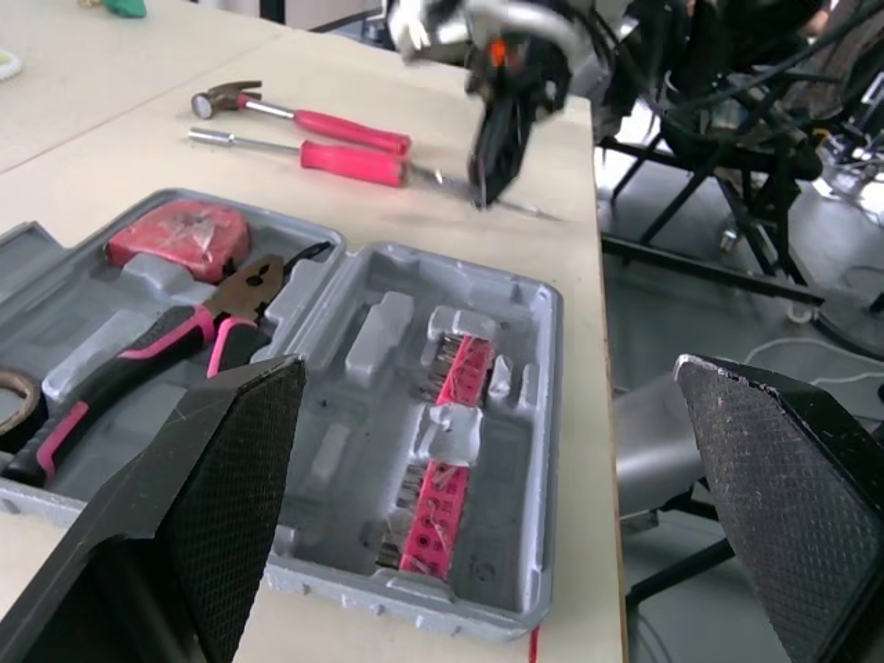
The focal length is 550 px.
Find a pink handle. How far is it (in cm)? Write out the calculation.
Pixel: (326, 125)
Edges: (295, 117), (409, 147)
Apparent size = sqrt((409 - 295)^2 + (147 - 117)^2) = 118 px
Real size: about 9.8 cm
Distance = focal length * real size / apparent size = 550 * 9.8 / 118 = 45.7 cm
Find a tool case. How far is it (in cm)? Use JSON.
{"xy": [366, 314], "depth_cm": 26.6}
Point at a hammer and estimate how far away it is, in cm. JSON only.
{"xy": [235, 95], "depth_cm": 46.9}
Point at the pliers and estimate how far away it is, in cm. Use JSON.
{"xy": [225, 318], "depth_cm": 24.5}
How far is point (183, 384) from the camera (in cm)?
22.1
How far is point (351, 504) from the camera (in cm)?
19.6
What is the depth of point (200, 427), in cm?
6.8
